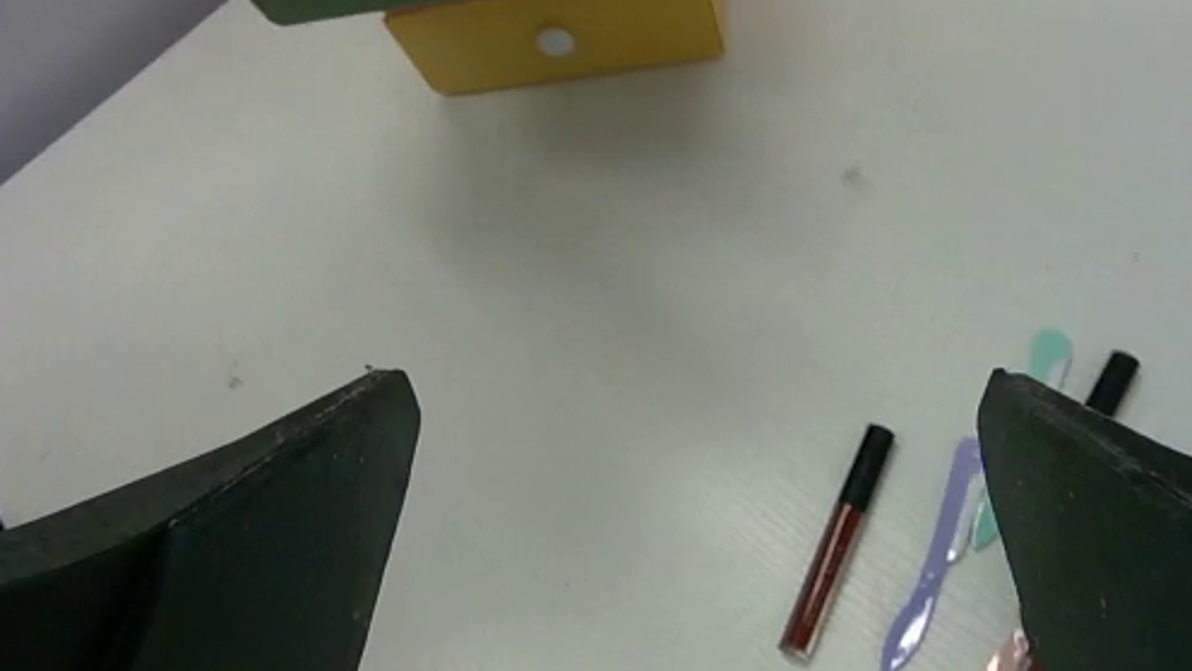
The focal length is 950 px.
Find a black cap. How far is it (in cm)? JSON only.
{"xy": [868, 462], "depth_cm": 40.8}
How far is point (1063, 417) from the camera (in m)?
0.116
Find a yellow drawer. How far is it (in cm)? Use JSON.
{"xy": [568, 46], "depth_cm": 54.3}
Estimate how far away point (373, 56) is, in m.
0.629
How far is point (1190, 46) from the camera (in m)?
0.489
